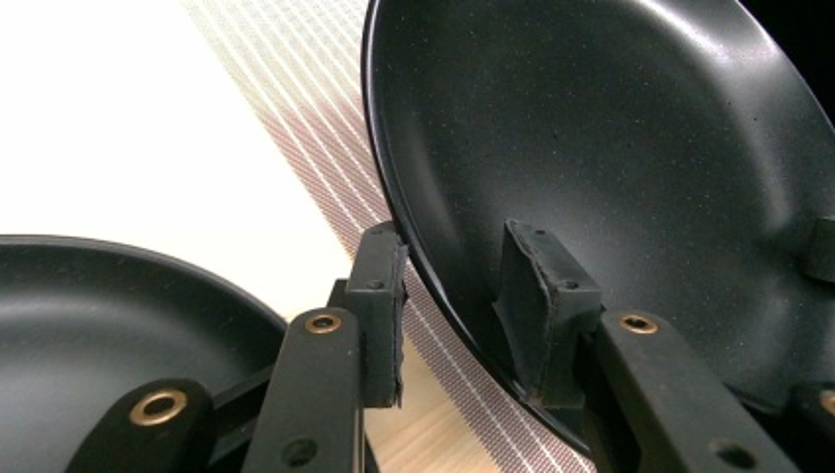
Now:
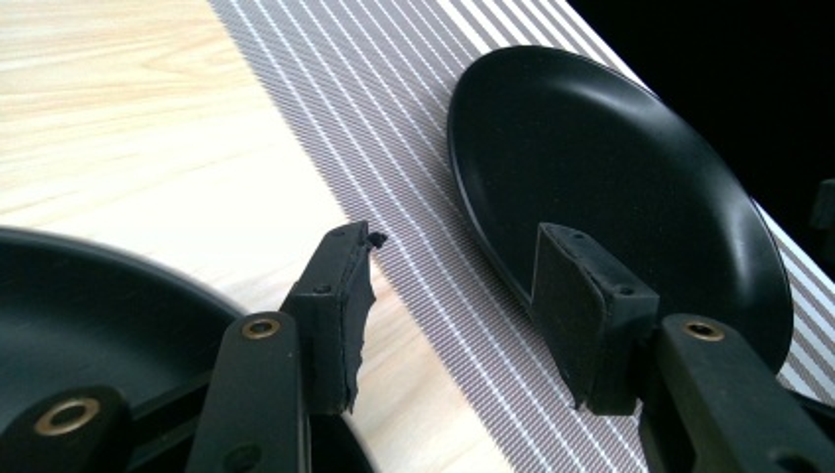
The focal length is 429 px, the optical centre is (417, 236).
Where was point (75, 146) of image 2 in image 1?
[114, 176]
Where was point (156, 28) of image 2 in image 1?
[173, 78]
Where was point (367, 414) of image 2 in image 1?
hidden
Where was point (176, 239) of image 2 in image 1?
[195, 247]
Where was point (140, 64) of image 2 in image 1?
[161, 108]
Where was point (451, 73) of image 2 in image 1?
hidden
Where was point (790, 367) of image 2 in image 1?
hidden
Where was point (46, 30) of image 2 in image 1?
[87, 85]
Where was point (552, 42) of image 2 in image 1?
hidden
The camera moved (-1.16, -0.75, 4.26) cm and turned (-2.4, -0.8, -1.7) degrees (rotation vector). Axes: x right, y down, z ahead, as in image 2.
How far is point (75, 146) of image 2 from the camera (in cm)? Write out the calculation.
Match in image 1: (114, 176)
Lens distortion: small
Corrected for the turn = (114, 176) rotated by (2.4, 0.8, 1.7) degrees = (123, 149)
Shift in x = 123 - 75 = 48 px
Pixels from centre = 123 - 417 = -294 px
Depth = (focal length × move right - pixels from centre × move ahead) / shift = (429 × (-1.16) - (-294) × 4.26) / 48 = (-497.64 - (-1252.44)) / 48 = 754.8 / 48 = 15.7 cm
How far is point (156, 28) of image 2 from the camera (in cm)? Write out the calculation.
Match in image 1: (173, 78)
Lens distortion: small
Corrected for the turn = (173, 78) rotated by (2.4, 0.8, 1.7) degrees = (182, 51)
Shift in x = 182 - 156 = 26 px
Pixels from centre = 182 - 417 = -235 px
Depth = (focal length × move right - pixels from centre × move ahead) / shift = (429 × (-1.16) - (-235) × 4.26) / 26 = (-497.64 - (-1001.1)) / 26 = 503.46 / 26 = 19.4 cm
